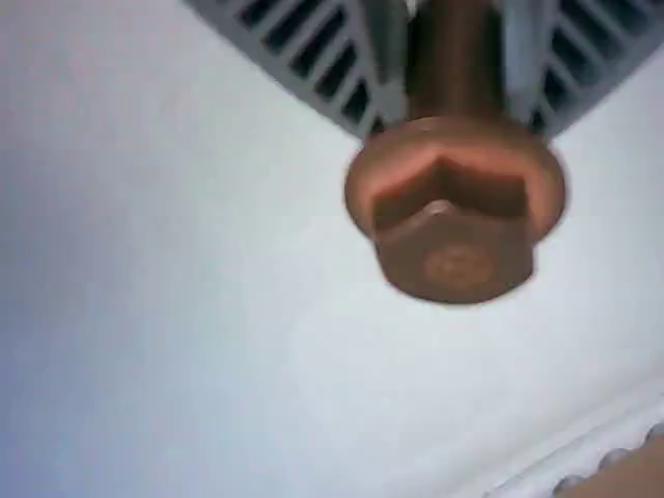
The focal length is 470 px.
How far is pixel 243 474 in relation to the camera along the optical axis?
249 mm

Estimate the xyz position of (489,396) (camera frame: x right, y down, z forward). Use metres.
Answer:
(0.086, 0.079, 0.242)

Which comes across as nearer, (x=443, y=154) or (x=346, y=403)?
(x=443, y=154)

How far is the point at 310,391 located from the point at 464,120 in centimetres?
20.9

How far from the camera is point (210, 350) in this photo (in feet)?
0.849

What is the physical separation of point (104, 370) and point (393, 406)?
159mm

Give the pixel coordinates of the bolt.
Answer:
(452, 213)

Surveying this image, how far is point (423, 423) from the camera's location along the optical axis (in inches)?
9.61

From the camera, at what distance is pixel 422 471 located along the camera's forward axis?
0.791 ft

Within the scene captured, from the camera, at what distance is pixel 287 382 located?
25.3 cm

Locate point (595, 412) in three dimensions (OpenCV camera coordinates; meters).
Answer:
(0.137, 0.085, 0.237)

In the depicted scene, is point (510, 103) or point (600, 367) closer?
point (510, 103)

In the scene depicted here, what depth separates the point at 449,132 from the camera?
6.7 centimetres

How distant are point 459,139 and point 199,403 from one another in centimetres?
23.0

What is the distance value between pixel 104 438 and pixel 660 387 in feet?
0.951

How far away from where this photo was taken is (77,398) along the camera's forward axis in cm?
26.1

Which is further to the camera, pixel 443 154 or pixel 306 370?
pixel 306 370

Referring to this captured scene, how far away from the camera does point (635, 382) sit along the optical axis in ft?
0.778
